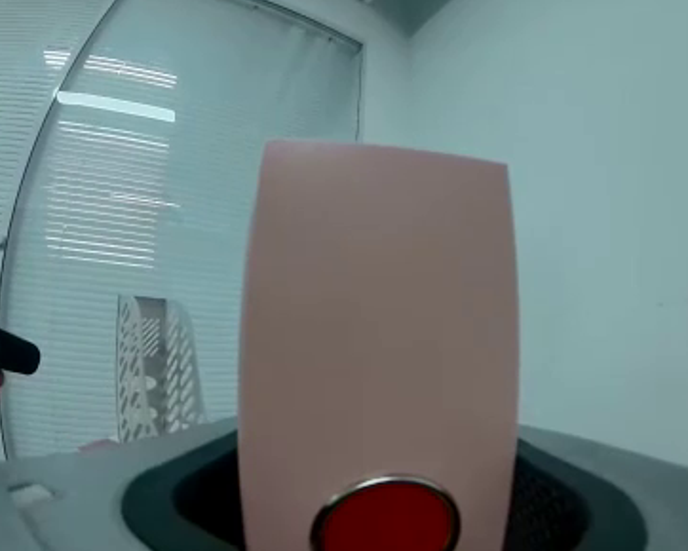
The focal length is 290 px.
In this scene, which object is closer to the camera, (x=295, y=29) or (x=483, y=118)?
(x=483, y=118)

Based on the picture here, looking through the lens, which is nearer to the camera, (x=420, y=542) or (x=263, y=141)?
(x=420, y=542)

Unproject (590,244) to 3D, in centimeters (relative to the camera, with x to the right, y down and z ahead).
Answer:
(60.8, -8.1, 56.1)

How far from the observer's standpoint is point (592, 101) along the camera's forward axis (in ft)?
1.78

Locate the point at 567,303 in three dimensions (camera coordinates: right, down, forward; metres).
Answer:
(0.568, 0.070, 0.602)

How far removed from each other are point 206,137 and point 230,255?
39.1cm

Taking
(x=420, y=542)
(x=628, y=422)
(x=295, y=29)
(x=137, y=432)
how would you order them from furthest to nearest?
(x=295, y=29) > (x=628, y=422) > (x=137, y=432) > (x=420, y=542)

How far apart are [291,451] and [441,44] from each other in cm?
160.7

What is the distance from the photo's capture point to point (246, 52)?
92.1 cm

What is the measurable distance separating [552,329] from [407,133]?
103.8 centimetres

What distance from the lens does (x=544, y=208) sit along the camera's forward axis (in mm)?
679

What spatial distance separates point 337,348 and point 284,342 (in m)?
0.01

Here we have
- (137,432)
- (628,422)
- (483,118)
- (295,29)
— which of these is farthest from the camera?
(295,29)

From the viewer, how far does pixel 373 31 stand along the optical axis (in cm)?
122.3

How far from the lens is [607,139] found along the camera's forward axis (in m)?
0.52

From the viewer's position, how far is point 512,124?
0.78 m

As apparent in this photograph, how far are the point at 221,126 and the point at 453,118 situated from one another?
86.1 centimetres

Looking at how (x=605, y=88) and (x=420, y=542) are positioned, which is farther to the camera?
(x=605, y=88)

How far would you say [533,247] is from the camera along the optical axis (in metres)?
0.70

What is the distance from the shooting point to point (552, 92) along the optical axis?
2.131 feet

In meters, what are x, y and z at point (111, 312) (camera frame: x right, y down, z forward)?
(-0.620, 0.095, 0.658)

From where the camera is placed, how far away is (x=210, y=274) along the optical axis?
31.49 inches

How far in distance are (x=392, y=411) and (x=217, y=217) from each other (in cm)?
88.4
